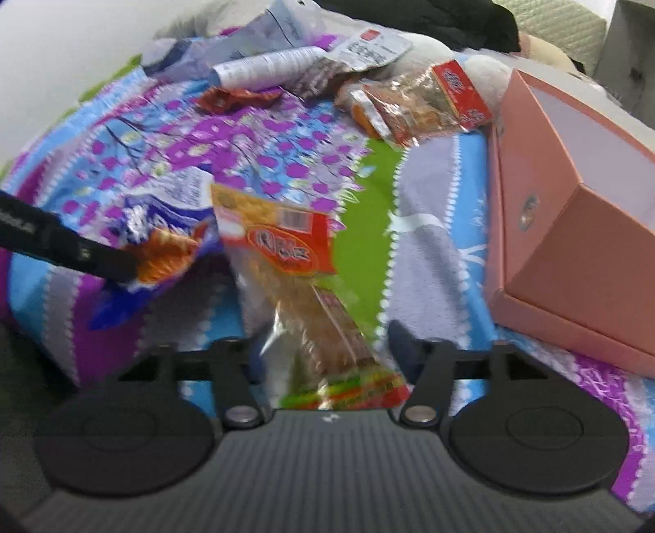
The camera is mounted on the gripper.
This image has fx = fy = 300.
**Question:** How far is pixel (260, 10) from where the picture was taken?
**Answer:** 559 millimeters

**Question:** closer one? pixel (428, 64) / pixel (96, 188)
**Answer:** Pixel (96, 188)

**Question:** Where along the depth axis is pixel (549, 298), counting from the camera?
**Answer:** 154 millimeters

